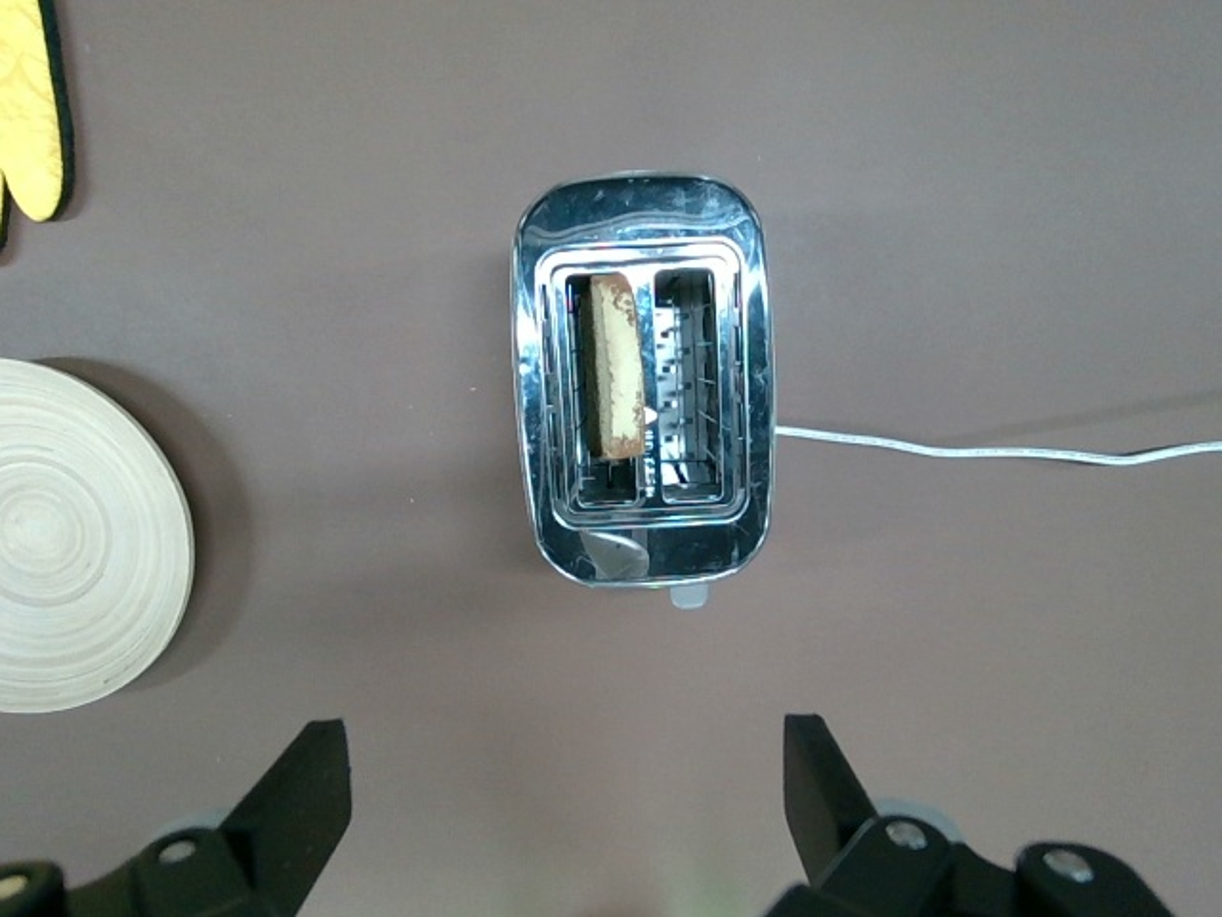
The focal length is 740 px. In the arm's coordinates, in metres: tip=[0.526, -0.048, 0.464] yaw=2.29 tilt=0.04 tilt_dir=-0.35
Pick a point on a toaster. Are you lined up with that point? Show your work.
Toaster: pixel (673, 514)
Spot straight below the gripper: (610, 490)
Error right in the picture ≈ 0.038 m
Error up in the picture ≈ -0.012 m
Picture right, in the arm's axes = (cos(yaw), sin(yaw)) = (cos(2.29), sin(2.29)) = (-0.659, 0.752)
Picture up, in the arm's axes = (-sin(yaw), cos(yaw)) = (-0.752, -0.659)
Move = error right × picture right + error up × picture up = 0.038 × (-0.659, 0.752) + (-0.012) × (-0.752, -0.659) = (-0.016, 0.036) m
New position = tip + move = (0.526, -0.048) + (-0.016, 0.036) = (0.510, -0.012) m
Length of the move = √((-0.016)² + 0.036²) = 0.039 m
Lined up (within 0.02 m)? 0.039 ≥ 0.02, so no
